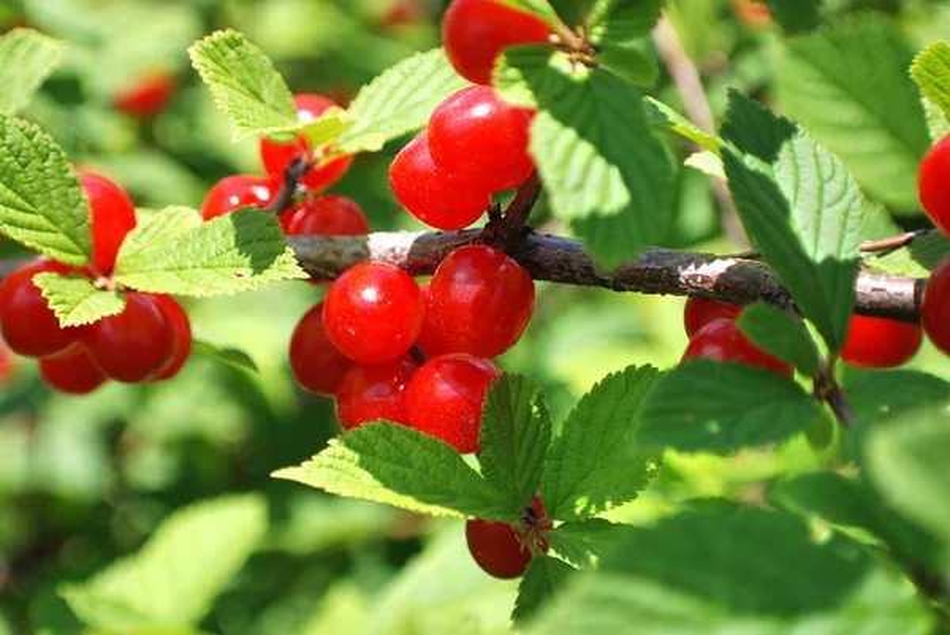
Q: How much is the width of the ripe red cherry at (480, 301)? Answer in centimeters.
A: 1 centimeter
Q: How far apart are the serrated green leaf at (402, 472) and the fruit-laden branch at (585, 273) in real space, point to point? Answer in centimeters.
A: 3 centimeters
